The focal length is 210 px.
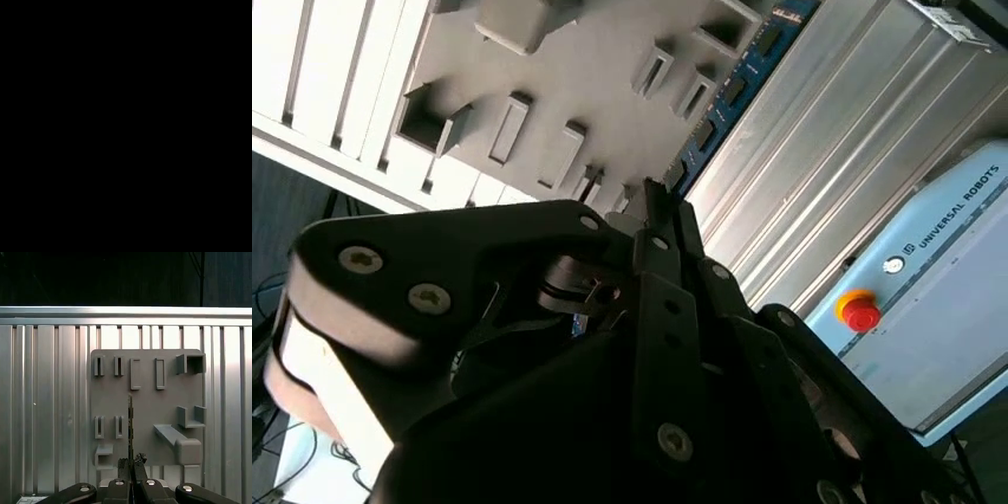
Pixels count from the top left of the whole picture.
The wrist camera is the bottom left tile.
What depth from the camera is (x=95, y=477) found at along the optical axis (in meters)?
0.382

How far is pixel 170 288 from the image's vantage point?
1.235 meters

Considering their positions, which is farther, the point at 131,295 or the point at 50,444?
the point at 131,295

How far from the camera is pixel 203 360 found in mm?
359

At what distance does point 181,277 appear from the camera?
4.083 ft

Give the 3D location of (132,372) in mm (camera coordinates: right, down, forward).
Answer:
(11, -9, 376)

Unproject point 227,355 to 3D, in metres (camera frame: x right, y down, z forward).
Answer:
(0.194, -0.043, 0.406)

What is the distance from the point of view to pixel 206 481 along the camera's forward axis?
396mm

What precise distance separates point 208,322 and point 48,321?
11.98 inches

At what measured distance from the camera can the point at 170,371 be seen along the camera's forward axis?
39.1 cm

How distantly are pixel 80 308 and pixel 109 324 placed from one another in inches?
2.51

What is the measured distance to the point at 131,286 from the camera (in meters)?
1.220

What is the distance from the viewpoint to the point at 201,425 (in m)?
0.353

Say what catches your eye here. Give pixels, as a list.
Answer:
- ram (131, 422)

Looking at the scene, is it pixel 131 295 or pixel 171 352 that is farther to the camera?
pixel 131 295

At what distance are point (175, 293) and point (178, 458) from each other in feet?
3.843

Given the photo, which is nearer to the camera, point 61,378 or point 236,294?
point 61,378

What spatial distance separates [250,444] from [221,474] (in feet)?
0.259
